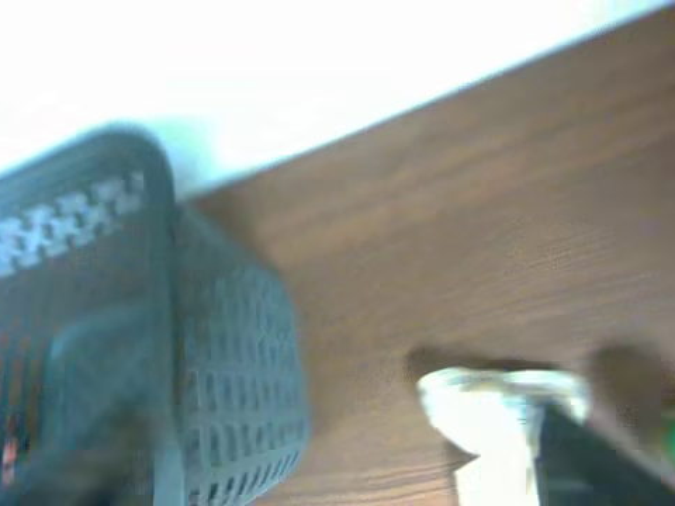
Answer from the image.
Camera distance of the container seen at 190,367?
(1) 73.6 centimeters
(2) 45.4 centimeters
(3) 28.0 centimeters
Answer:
3
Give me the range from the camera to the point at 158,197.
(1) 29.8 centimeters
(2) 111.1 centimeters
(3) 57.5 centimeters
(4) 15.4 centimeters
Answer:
1
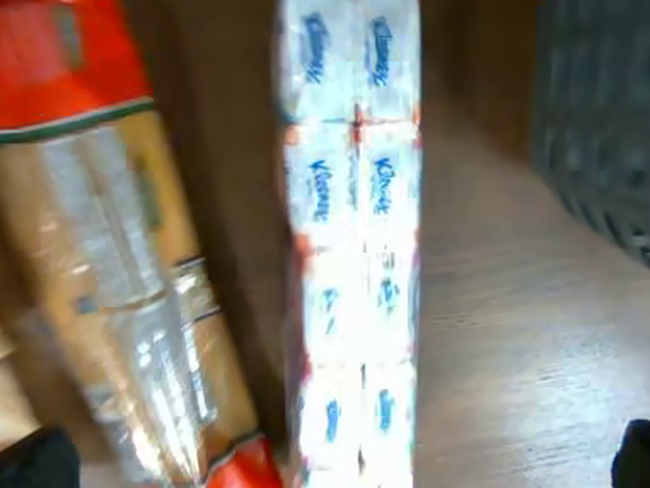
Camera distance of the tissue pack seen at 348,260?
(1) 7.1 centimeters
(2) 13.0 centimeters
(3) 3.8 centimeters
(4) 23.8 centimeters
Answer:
4
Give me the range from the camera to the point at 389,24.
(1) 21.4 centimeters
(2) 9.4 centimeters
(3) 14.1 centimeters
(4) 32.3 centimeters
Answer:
1
